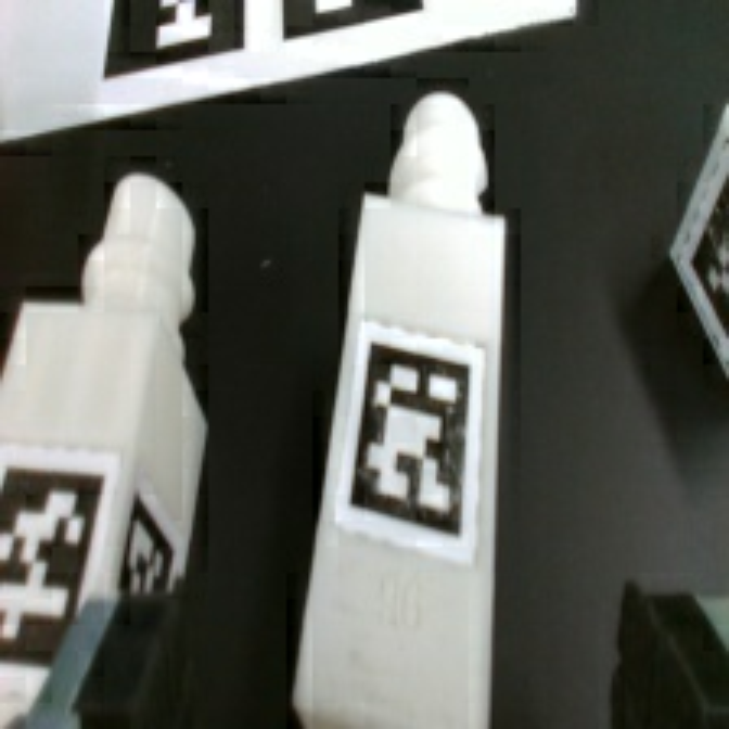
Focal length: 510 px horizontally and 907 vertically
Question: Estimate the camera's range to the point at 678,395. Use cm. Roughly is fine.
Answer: 13 centimetres

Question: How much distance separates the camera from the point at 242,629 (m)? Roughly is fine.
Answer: 0.12 metres

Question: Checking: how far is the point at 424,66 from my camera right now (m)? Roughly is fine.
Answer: 0.17 metres

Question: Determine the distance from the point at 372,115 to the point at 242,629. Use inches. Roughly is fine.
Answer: 4 inches

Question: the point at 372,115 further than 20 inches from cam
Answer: no

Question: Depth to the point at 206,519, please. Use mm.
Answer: 124 millimetres

